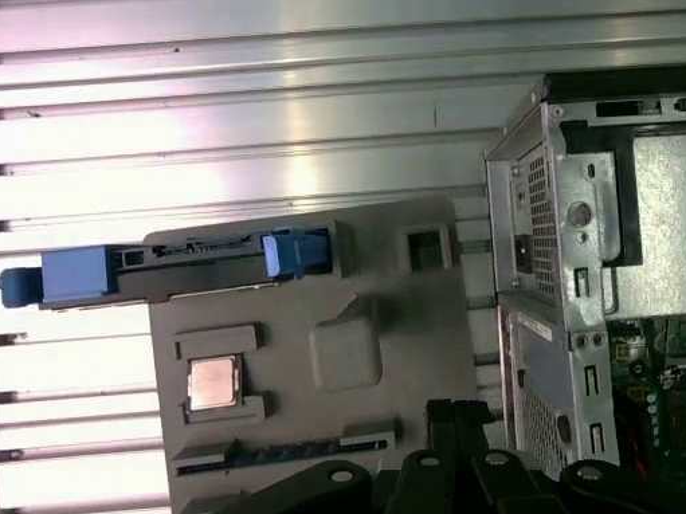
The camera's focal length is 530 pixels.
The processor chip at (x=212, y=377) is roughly 3.4 cm across.
